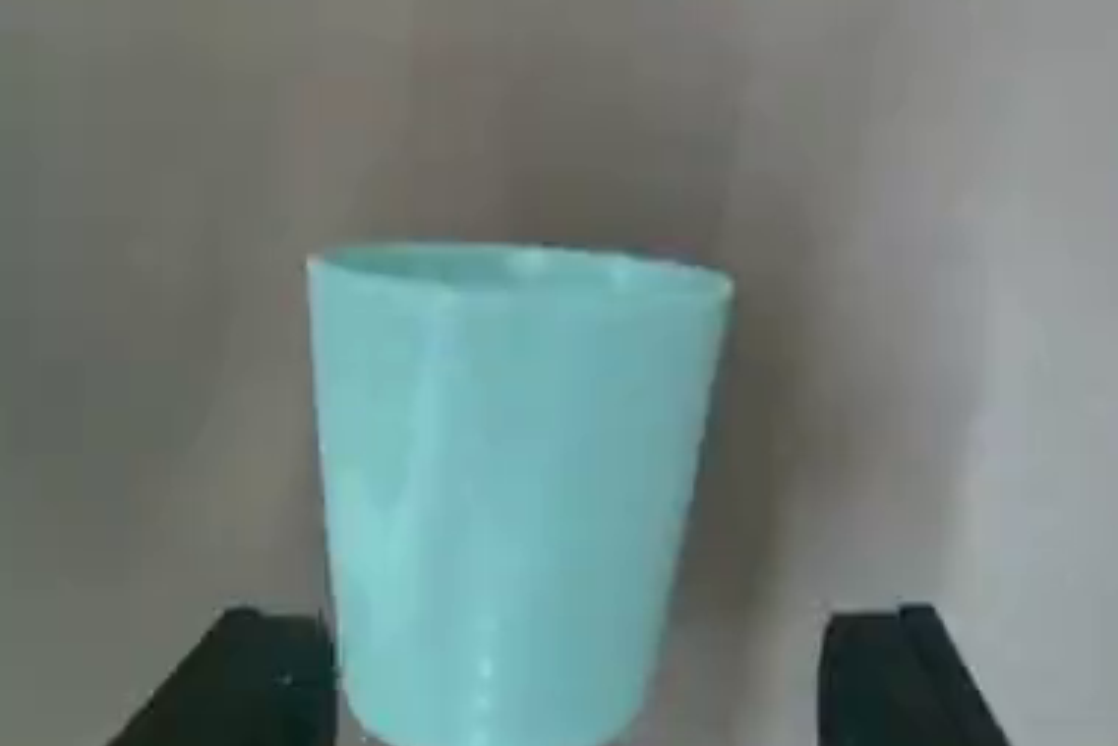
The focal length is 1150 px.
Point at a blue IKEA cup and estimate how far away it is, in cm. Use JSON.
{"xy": [508, 390], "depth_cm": 17.5}
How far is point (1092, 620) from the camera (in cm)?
22.6
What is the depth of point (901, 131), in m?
0.234
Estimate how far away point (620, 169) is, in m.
0.239
